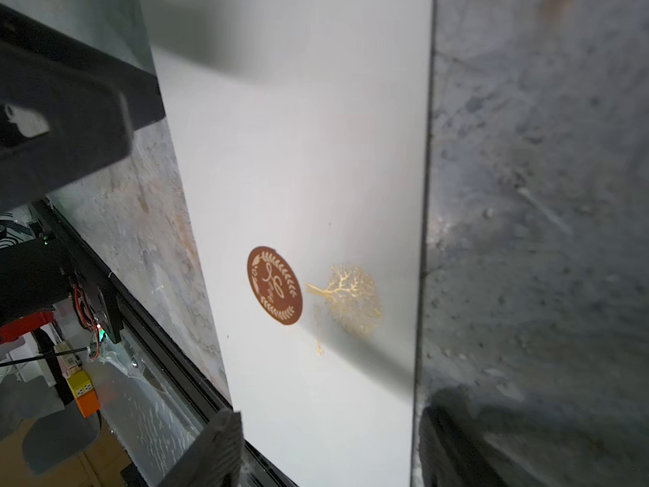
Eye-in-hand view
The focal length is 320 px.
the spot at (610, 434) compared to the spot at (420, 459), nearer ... spot at (610, 434)
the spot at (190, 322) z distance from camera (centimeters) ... 18.2
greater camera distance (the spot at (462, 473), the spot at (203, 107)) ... spot at (203, 107)
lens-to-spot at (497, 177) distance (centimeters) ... 6.2
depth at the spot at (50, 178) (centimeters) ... 8.0
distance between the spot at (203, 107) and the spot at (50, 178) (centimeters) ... 4.8
